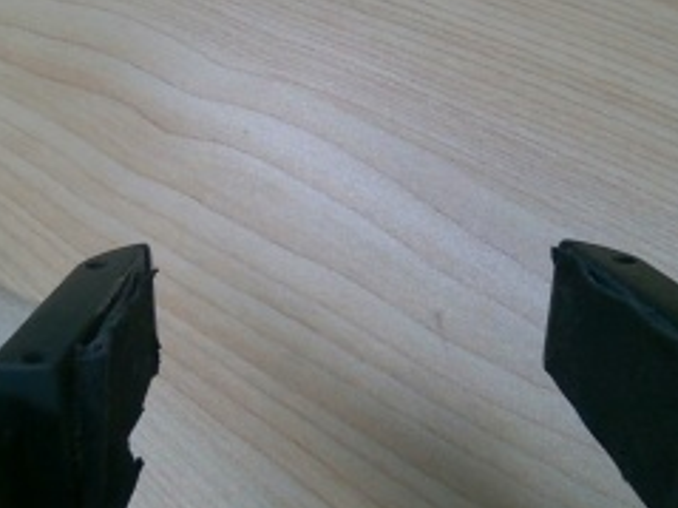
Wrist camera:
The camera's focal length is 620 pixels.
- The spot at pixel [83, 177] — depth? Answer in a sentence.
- I'd say 6.9 inches.
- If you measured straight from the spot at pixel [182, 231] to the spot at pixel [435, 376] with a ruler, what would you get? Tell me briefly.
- 3.0 inches
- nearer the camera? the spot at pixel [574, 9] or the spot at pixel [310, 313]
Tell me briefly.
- the spot at pixel [310, 313]
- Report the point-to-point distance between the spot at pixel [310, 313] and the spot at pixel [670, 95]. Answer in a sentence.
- They're about 4.3 inches apart.
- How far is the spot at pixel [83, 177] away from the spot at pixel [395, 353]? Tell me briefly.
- Close to 4.1 inches.
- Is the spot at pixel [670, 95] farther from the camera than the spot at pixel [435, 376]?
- yes
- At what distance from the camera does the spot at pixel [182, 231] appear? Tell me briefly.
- 6.5 inches.
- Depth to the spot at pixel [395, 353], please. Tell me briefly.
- Close to 5.7 inches.
